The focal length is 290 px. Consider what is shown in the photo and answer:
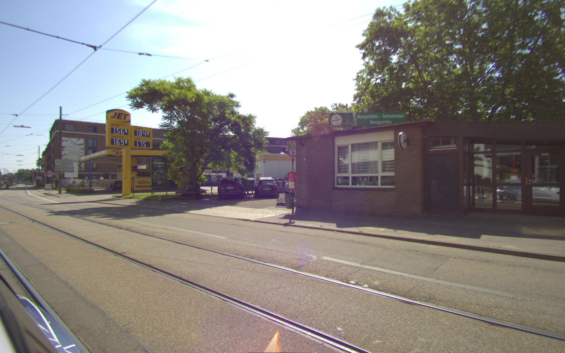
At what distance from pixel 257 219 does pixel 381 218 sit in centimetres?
464

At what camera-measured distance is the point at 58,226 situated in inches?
398

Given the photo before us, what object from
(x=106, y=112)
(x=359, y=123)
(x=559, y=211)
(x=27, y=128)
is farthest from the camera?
(x=27, y=128)

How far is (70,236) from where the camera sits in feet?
27.1

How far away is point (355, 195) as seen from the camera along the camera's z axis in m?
12.4

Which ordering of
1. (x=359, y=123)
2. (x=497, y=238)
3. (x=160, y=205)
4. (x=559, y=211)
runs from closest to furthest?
(x=497, y=238), (x=559, y=211), (x=359, y=123), (x=160, y=205)

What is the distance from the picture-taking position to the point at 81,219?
11925 mm

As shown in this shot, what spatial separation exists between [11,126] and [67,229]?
120 feet

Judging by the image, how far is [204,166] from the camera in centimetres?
2372

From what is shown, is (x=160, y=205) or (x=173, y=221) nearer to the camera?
(x=173, y=221)

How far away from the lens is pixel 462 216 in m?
10.0

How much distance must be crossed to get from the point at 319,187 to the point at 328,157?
4.61 ft

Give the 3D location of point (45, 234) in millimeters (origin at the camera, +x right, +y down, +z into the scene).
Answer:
(-6670, 1651, 8405)

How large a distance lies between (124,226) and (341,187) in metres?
8.76

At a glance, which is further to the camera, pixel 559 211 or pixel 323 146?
pixel 323 146

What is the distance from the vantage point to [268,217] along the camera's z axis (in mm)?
12303

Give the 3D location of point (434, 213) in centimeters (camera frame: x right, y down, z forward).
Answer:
(564, 134, 1062)

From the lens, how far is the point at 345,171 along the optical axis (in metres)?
13.2

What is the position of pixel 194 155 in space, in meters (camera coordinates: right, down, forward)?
(-6.46, -1.48, 22.64)

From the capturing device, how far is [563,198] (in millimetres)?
9323

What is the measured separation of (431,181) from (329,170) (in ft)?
13.7

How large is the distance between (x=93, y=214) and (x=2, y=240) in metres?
6.59

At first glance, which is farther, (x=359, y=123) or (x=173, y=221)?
(x=359, y=123)
